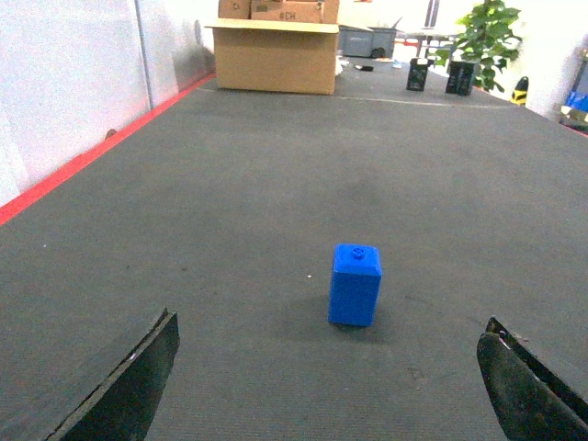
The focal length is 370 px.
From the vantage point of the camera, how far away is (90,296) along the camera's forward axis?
0.402 meters

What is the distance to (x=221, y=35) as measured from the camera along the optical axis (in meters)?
1.319

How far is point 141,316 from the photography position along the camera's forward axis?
0.376 meters

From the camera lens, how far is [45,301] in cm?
39.3

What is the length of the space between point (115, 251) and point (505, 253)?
52.5 cm

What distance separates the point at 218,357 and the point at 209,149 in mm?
591

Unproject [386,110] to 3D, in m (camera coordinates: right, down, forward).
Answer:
(0.281, -0.401, 1.242)

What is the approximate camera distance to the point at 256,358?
34.0 cm

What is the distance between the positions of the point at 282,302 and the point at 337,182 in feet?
1.148

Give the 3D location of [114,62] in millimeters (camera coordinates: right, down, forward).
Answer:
(-460, -409, 900)

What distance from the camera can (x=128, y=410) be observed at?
0.255 ft

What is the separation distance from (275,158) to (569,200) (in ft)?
1.873

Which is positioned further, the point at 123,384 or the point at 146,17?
the point at 146,17

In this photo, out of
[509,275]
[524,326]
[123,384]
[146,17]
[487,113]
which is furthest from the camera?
[487,113]

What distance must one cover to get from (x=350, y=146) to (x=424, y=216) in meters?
0.351

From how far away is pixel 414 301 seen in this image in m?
0.413

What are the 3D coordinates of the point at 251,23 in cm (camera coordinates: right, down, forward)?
(-17.6, -70.8, 126.2)

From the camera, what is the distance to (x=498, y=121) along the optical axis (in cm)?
118.3

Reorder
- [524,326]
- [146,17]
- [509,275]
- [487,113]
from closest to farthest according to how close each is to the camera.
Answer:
1. [524,326]
2. [509,275]
3. [146,17]
4. [487,113]

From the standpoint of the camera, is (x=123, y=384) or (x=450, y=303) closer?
(x=123, y=384)

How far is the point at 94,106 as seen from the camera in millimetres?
828

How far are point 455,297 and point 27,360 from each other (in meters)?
0.434
